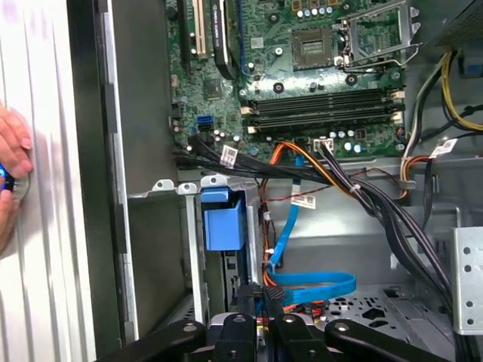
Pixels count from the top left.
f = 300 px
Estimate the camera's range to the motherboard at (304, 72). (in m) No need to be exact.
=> 0.32 m
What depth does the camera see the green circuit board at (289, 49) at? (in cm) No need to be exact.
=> 32 cm
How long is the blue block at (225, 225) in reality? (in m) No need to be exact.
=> 0.04 m
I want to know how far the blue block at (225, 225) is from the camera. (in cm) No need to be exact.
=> 19 cm
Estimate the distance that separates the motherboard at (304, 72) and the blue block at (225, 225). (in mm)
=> 207 mm
